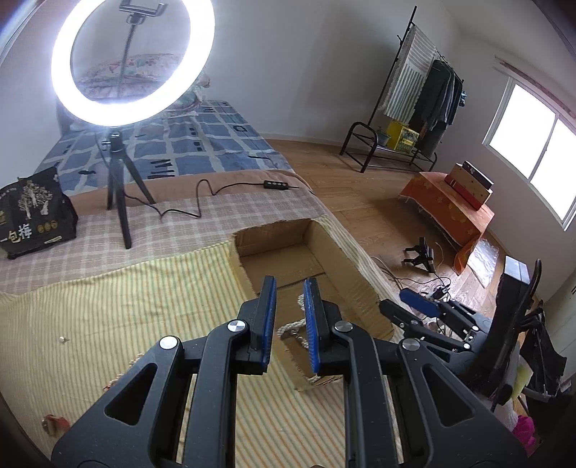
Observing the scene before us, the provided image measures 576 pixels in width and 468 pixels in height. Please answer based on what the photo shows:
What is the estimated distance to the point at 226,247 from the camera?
39.2 cm

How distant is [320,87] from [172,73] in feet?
5.688

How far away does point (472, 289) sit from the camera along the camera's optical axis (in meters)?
1.058

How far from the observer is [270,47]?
118.6cm

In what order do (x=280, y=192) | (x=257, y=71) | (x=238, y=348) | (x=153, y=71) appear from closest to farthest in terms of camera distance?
(x=238, y=348) < (x=153, y=71) < (x=280, y=192) < (x=257, y=71)

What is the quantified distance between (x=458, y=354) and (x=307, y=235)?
341 millimetres

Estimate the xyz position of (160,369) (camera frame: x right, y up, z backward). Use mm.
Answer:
(-37, -41, -45)

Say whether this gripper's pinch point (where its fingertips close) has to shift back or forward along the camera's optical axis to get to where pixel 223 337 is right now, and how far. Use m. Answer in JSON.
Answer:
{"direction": "back", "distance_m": 0.067}

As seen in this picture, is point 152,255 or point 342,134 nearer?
point 152,255

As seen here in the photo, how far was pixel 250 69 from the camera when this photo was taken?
1.266 metres

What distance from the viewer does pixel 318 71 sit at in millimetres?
1477

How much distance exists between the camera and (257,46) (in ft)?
3.763

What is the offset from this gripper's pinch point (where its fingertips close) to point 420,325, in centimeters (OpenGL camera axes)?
(12.4, -5.8, -3.6)

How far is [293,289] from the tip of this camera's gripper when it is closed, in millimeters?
240

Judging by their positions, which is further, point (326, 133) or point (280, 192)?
point (326, 133)

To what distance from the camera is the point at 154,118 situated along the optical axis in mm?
827

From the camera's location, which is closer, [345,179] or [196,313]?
[196,313]

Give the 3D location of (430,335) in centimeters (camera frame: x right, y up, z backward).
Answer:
(12.4, -9.5, -14.9)

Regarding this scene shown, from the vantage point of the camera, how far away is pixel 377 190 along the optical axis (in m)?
1.600

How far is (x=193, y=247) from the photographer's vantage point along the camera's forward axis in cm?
37.4

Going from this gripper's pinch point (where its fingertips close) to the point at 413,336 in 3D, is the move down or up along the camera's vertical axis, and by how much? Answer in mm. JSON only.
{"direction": "down", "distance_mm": 64}

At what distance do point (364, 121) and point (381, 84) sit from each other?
471 millimetres

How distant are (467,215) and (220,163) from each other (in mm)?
1513

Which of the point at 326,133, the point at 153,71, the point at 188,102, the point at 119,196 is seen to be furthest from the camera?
the point at 326,133

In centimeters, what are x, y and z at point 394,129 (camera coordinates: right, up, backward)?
(101.8, 94.2, -181.5)

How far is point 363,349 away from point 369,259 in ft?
1.424

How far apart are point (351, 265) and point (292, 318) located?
5.18 inches
